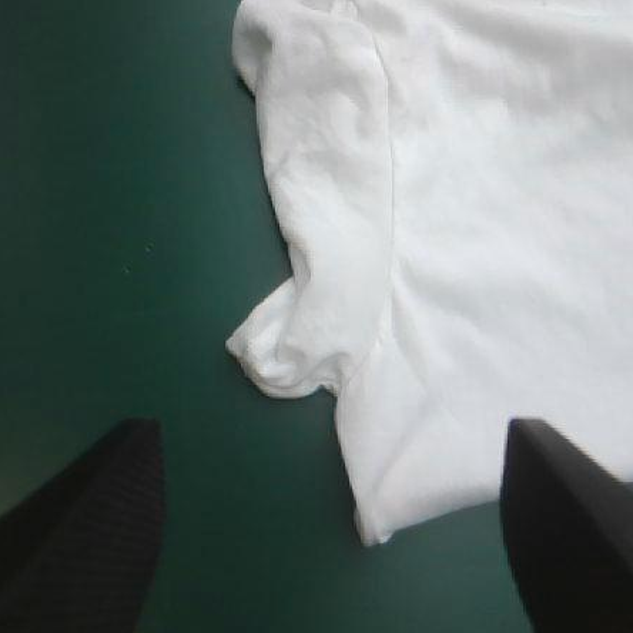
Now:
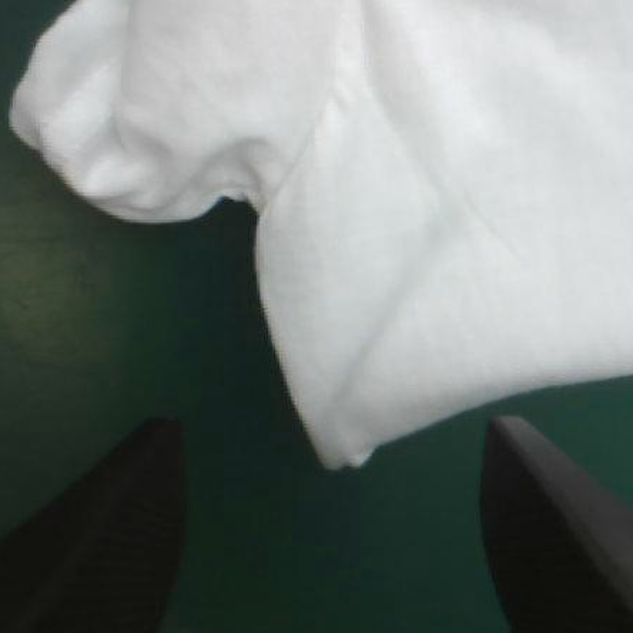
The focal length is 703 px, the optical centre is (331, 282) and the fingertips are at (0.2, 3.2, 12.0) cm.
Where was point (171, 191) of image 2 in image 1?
[300, 377]
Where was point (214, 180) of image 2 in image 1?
[319, 375]
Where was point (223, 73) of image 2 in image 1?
[332, 323]
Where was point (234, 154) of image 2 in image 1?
[332, 361]
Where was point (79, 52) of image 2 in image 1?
[270, 313]
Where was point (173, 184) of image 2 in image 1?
[302, 373]
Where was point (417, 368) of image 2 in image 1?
[415, 483]
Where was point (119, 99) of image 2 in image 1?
[283, 334]
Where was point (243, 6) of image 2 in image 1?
[344, 298]
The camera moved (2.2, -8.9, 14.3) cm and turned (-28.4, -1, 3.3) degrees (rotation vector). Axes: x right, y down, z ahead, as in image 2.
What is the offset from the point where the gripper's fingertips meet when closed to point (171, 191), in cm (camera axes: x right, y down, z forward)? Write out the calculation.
Match in image 1: (300, 377)
Lens distortion: small
With the camera's turn undone = (300, 377) rotated by (28.4, 1, -3.3) degrees = (306, 18)
Parallax in y = 18 - 191 = -173 px
Pixels from centre = 18 - 282 = -264 px
Depth = (focal length * move down - pixels from centre * move ahead) / parallax = (703 * (-8.9) - (-264) * 14.3) / (-173) = (-6256.7 - (-3775.2)) / (-173) = -2481.5 / (-173) = 14.3 cm
Right of the camera = (x - centre x) * depth / focal length = (171 - 331) * 14.3 / 703 = -3.3 cm
Down from the camera = (y - centre y) * depth / focal length = (191 - 282) * 14.3 / 703 = -1.9 cm
Offset = (right, down, depth) - fingertips = (-3.3, -1.9, 14.3) - (0.2, 3.2, 12.0) = (-3.5, -5.1, 2.3) cm
Between the fingers? no
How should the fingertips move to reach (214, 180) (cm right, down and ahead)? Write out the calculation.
Match in image 1: (319, 375)
Lens distortion: small
With the camera's turn undone = (319, 375) rotated by (28.4, 1, -3.3) degrees = (326, 14)
Parallax in y = 14 - 180 = -166 px
Pixels from centre = 14 - 282 = -268 px
Depth = (focal length * move down - pixels from centre * move ahead) / parallax = (703 * (-8.9) - (-268) * 14.3) / (-166) = (-6256.7 - (-3832.4)) / (-166) = -2424.3 / (-166) = 14.6 cm
Right of the camera = (x - centre x) * depth / focal length = (214 - 331) * 14.6 / 703 = -2.4 cm
Down from the camera = (y - centre y) * depth / focal length = (180 - 282) * 14.6 / 703 = -2.1 cm
Offset = (right, down, depth) - fingertips = (-2.4, -2.1, 14.6) - (0.2, 3.2, 12.0) = (-2.6, -5.3, 2.6) cm
Between the fingers? no
